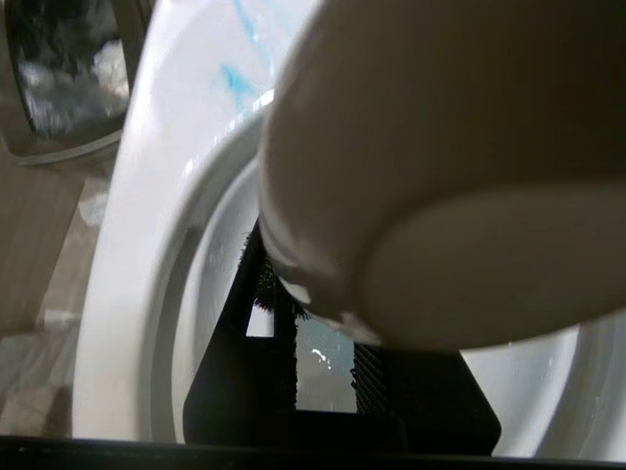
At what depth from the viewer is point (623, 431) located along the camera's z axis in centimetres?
23.6

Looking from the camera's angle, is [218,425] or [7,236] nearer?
[218,425]

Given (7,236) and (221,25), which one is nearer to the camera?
(221,25)

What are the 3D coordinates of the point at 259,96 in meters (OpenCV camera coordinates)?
(-0.032, -0.082, 0.247)

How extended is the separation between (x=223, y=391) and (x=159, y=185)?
20.4 centimetres

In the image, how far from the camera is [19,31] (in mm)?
465

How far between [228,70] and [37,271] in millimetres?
580

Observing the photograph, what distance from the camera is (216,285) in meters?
0.327

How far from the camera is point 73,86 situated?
0.492 metres

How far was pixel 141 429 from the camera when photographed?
254 mm

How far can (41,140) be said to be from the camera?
15.92 inches

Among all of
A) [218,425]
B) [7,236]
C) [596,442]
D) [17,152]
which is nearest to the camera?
[218,425]

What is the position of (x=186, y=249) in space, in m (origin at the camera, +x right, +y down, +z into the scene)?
(-0.087, 0.009, 0.282)

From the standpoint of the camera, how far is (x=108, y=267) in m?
0.255

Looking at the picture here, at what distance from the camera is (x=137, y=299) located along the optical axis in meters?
0.253

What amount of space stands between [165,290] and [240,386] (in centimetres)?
21.1

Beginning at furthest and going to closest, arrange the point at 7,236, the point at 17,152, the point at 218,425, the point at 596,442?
the point at 7,236, the point at 17,152, the point at 596,442, the point at 218,425

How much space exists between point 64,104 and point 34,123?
0.055 m

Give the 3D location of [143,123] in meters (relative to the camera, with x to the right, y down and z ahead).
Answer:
(-0.107, -0.070, 0.256)

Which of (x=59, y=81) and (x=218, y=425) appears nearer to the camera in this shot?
(x=218, y=425)

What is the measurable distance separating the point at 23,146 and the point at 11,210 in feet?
0.686

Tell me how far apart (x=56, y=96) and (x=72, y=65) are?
10.0 cm

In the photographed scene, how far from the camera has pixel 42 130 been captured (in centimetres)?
40.9
